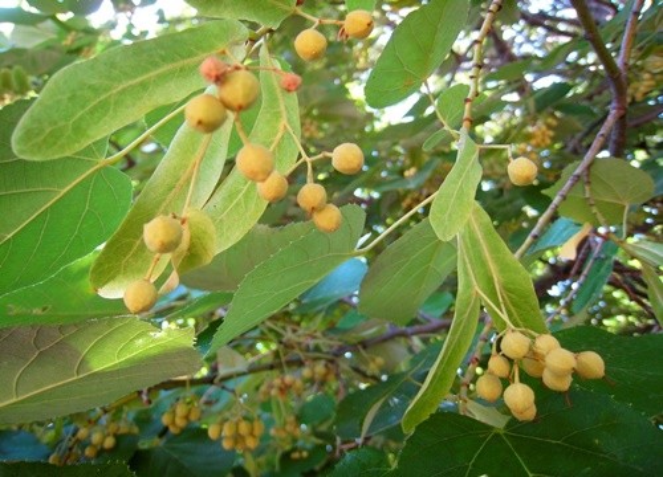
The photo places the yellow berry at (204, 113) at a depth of 228 mm.
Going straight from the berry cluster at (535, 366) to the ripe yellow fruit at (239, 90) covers 111 mm.
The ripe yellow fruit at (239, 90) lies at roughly 229 mm from the camera.
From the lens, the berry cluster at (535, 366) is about 284 mm away.
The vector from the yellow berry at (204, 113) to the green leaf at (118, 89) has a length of 27 mm.
